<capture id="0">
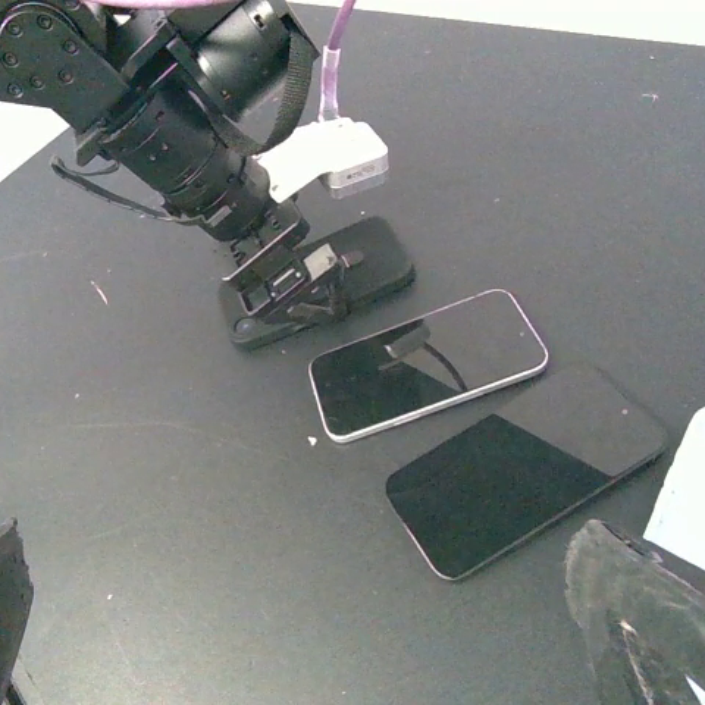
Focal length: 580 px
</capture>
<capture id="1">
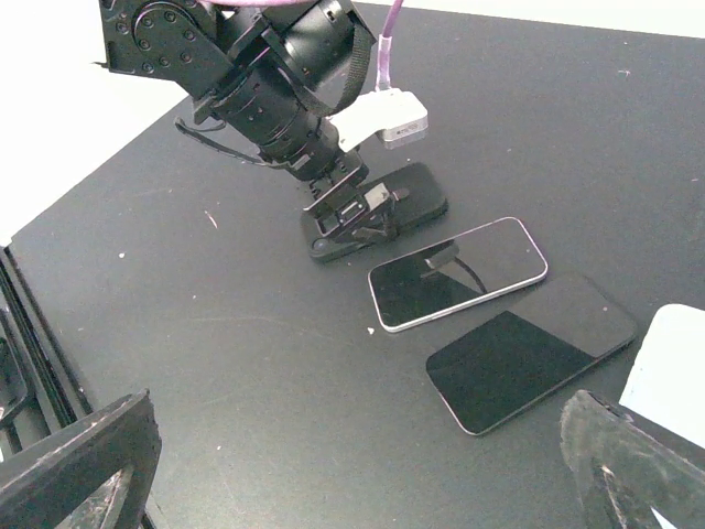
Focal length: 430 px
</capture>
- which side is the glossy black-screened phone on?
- Right.
